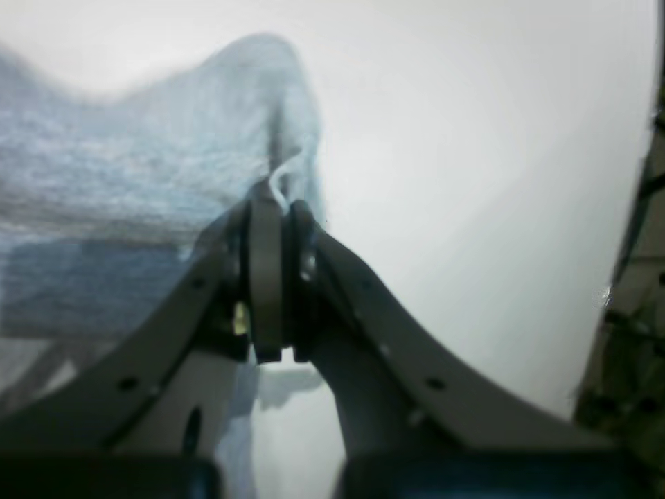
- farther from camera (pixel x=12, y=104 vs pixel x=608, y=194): Pixel x=608, y=194
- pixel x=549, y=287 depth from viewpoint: 0.303 m
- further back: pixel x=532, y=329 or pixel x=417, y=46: Pixel x=532, y=329
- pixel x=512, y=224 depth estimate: 0.277 m
